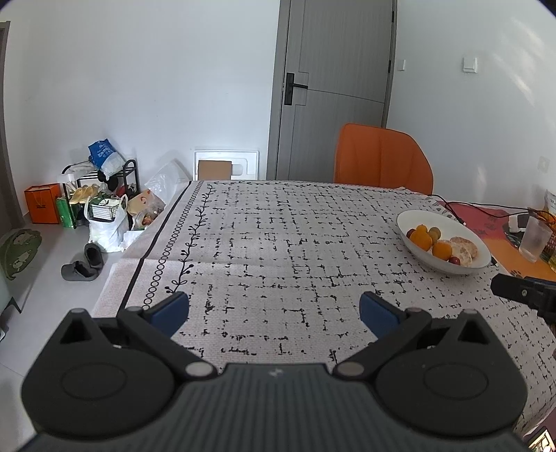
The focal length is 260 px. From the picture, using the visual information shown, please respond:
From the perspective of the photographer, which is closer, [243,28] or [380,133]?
[380,133]

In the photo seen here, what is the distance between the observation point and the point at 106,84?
1387mm

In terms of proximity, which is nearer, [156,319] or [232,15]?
[156,319]

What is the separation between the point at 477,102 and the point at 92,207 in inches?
92.64

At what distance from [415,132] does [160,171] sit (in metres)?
1.713

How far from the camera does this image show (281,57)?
148.1cm

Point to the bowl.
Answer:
[443,240]

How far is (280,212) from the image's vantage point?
51.2cm

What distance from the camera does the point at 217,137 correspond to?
1.737 meters

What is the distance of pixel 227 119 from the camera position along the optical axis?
1.677 metres

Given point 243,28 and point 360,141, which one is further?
point 243,28

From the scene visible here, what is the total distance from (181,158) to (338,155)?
4.367 ft

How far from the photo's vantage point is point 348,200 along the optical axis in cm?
59.3

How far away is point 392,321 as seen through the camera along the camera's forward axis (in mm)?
95

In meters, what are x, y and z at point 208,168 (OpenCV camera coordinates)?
(-0.483, -0.458, 1.784)

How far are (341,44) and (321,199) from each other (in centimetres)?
157.4

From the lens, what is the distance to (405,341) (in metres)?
0.069

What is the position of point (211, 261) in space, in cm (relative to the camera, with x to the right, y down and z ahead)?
(-9.1, 4.2, 36.0)
